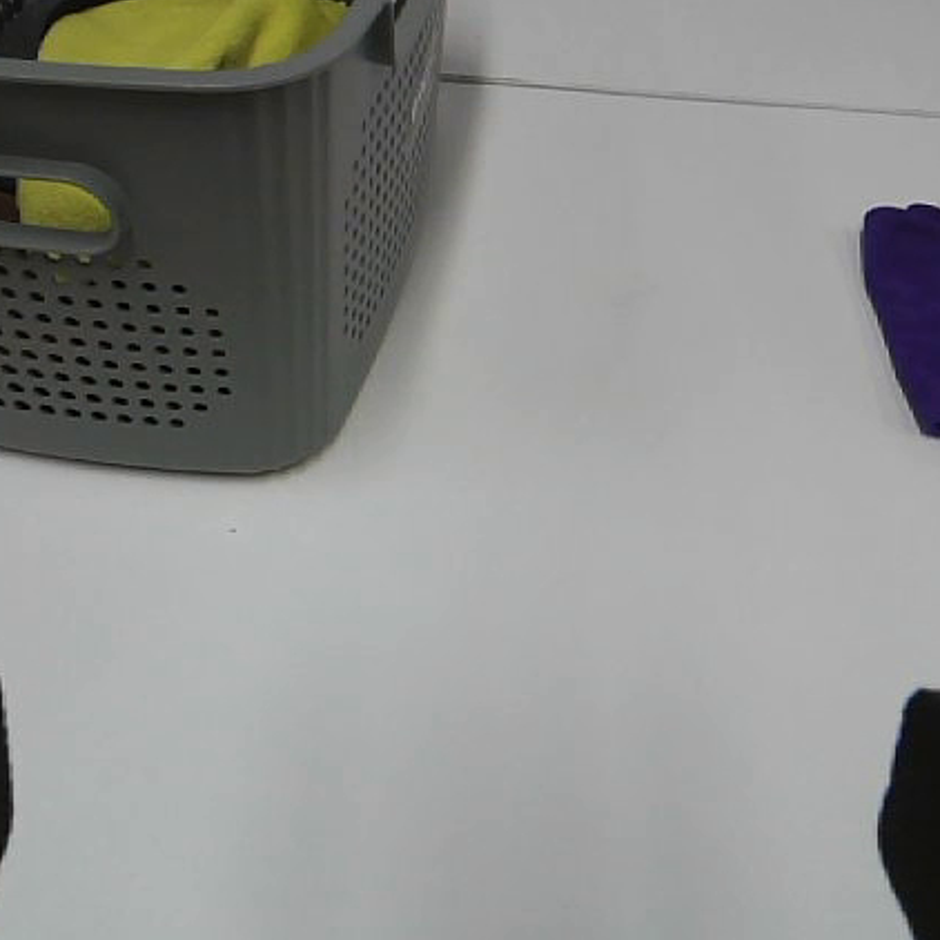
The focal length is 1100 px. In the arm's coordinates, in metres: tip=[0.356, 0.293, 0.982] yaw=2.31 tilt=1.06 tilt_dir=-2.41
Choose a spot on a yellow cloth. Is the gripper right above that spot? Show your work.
Yellow cloth: at (201, 25)
Where the gripper would land: below the picture
Error right in the picture ≈ -0.109 m
Error up in the picture ≈ 0.406 m
Picture right, in the arm's axes = (cos(yaw), sin(yaw)) = (cos(2.31), sin(2.31)) = (-0.674, 0.739)
Picture up, in the arm's axes = (-sin(yaw), cos(yaw)) = (-0.739, -0.674)
Move = error right × picture right + error up × picture up = -0.109 × (-0.674, 0.739) + 0.406 × (-0.739, -0.674) = (-0.227, -0.354) m
Goal = tip + move = (0.356, 0.293) + (-0.227, -0.354) = (0.129, -0.061) m
Length of the move = √((-0.227)² + (-0.354)²) = 0.421 m
Lined up (within 0.02 m)? 0.421 ≥ 0.02, so no
